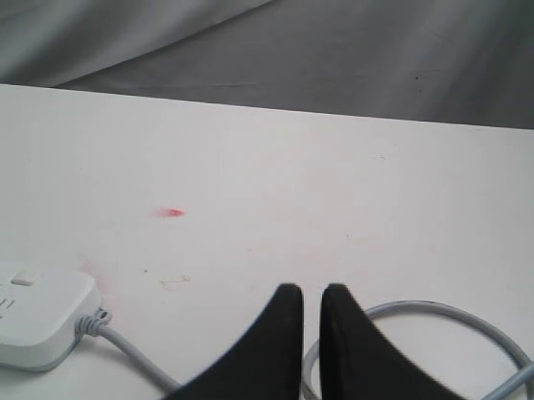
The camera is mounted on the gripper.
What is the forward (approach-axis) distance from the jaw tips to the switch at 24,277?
20.3 centimetres.
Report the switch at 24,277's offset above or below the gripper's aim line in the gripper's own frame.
Down 9.0 centimetres.
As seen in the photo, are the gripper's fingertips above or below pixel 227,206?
Below.
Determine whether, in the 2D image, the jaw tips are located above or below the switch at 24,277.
Below.
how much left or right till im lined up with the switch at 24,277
Left 19.9 centimetres.
